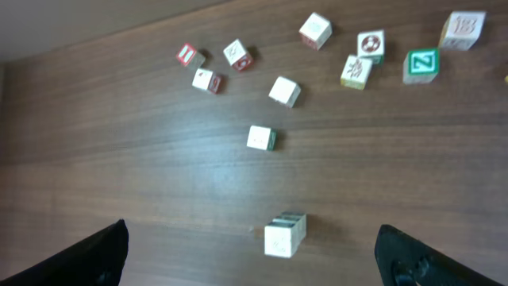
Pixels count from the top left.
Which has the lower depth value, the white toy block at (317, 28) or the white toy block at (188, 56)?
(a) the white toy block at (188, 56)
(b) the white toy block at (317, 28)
(b) the white toy block at (317, 28)
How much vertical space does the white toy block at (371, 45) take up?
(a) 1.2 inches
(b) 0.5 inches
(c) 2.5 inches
(a) 1.2 inches
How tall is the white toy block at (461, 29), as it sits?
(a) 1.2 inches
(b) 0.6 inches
(a) 1.2 inches
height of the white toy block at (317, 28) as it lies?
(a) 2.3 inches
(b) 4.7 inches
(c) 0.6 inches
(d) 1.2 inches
(d) 1.2 inches
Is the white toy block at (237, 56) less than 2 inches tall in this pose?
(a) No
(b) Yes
(b) Yes
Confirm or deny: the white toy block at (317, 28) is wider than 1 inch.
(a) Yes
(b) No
(a) Yes
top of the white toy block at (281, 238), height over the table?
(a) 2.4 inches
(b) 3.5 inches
(b) 3.5 inches
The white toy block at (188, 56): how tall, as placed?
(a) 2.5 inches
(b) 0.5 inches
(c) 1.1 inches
(c) 1.1 inches
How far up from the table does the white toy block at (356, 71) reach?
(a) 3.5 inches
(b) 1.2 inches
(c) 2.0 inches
(b) 1.2 inches
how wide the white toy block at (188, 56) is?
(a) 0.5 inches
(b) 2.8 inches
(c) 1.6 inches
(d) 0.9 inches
(c) 1.6 inches
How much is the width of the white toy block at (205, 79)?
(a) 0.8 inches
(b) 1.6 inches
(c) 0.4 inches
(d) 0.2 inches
(b) 1.6 inches
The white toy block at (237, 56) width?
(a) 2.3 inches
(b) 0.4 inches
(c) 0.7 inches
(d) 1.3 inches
(d) 1.3 inches
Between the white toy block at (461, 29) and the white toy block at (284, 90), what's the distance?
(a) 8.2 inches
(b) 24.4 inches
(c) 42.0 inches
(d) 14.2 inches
(a) 8.2 inches
